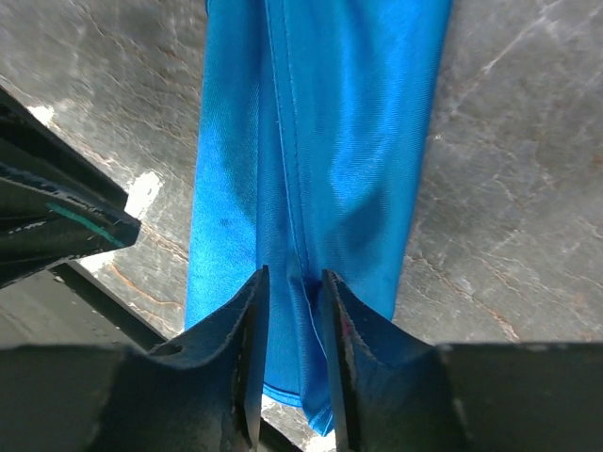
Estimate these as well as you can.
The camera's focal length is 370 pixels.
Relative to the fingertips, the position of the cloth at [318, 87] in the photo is higher.
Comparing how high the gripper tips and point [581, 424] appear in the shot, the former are higher.
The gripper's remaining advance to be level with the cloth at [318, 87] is 4.2 cm.
